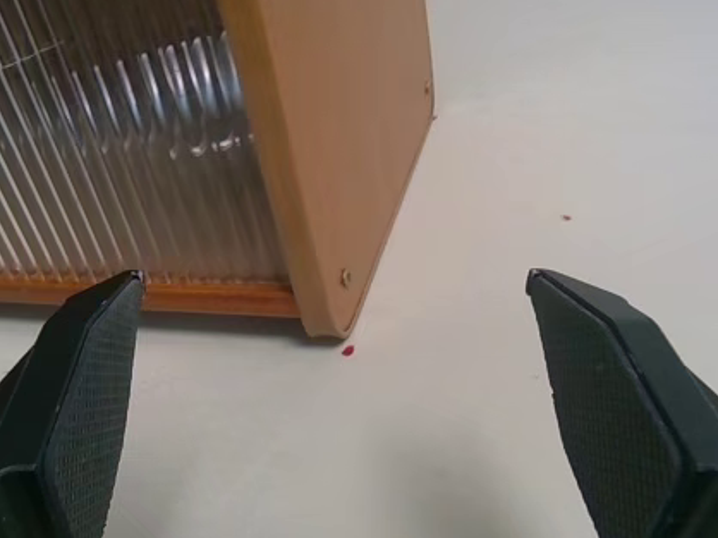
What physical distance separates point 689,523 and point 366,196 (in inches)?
5.73

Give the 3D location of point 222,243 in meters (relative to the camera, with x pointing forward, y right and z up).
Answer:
(0.190, -0.038, 0.007)

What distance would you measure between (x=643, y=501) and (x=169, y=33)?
13.4 centimetres

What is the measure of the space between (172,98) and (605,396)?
0.406 feet

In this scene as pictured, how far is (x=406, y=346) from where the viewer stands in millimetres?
188

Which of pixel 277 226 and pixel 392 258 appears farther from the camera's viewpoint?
pixel 392 258

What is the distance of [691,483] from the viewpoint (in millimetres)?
71

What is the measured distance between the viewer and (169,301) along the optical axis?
19.9cm

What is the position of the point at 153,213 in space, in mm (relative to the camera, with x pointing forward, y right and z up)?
(190, -58, 16)

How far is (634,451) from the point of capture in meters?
0.079

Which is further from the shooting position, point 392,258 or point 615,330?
point 392,258

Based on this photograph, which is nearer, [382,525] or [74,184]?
[382,525]

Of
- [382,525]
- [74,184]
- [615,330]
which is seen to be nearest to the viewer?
[615,330]

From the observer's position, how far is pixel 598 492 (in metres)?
0.088

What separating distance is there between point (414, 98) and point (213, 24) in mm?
127

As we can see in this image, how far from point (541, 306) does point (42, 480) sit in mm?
75

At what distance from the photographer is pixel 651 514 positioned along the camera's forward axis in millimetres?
76

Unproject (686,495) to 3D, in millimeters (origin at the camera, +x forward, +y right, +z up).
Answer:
(72, 32, -23)

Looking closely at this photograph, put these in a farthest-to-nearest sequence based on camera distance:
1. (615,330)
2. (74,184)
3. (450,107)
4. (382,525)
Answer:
(450,107)
(74,184)
(382,525)
(615,330)

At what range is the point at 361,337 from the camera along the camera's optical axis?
19.2cm

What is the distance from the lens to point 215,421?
17.5 centimetres

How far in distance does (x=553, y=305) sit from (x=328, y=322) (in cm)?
8.7

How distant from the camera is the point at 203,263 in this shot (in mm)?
196
